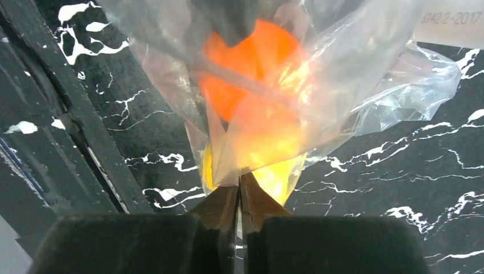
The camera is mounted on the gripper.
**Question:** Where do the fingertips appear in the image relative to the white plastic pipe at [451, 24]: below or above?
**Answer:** Below.

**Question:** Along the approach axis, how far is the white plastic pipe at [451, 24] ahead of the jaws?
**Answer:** Roughly 107 mm.

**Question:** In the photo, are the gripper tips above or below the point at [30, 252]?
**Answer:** Above.

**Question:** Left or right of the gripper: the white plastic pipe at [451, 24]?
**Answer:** Right.

